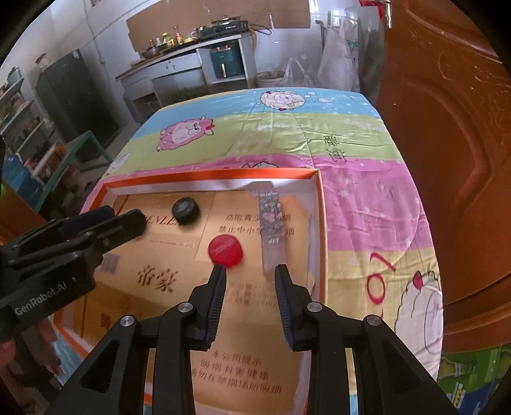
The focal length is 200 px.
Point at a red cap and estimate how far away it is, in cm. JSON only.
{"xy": [225, 250], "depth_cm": 16.5}
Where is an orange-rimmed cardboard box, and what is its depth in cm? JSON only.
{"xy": [321, 204], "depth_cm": 15.8}
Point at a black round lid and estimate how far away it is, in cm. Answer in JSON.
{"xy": [185, 209], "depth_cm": 20.1}
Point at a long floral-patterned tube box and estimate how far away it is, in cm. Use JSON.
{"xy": [271, 223], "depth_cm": 16.5}
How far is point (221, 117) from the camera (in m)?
0.330
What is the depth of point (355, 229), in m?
0.173
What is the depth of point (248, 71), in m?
1.196
